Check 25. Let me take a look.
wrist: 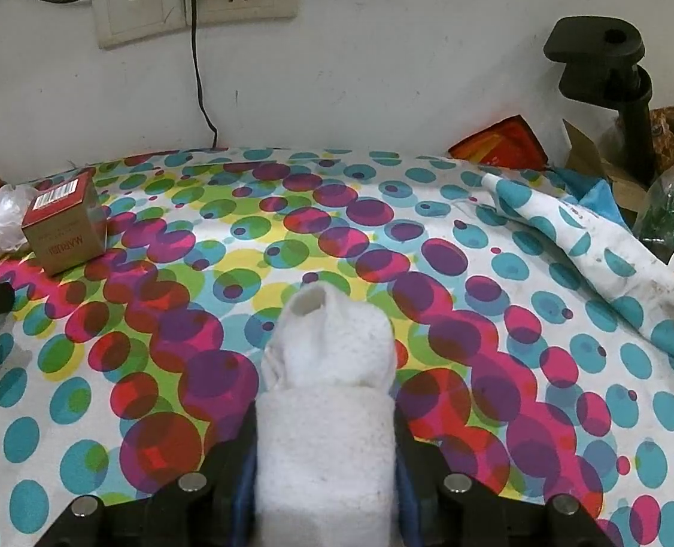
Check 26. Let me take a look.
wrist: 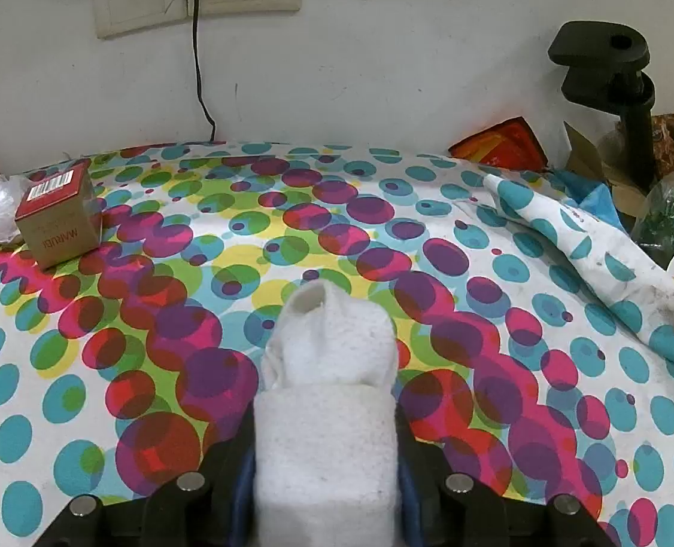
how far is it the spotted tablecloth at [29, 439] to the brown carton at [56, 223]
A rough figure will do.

About 12 centimetres

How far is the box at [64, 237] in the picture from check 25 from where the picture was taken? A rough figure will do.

About 17 centimetres

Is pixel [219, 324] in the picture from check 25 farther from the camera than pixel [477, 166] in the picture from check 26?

No

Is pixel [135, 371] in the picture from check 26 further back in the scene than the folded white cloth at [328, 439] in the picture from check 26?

Yes

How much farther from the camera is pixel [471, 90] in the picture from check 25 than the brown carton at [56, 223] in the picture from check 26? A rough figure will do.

10 centimetres

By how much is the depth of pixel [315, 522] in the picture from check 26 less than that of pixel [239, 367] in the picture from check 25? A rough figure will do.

8 centimetres

